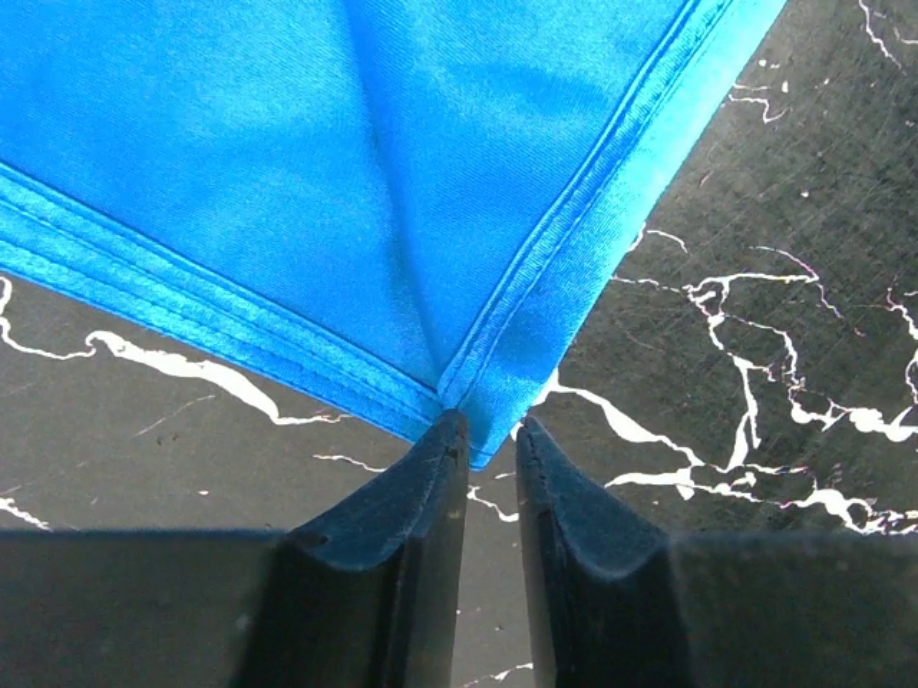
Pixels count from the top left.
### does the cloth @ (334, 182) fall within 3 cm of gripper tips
no

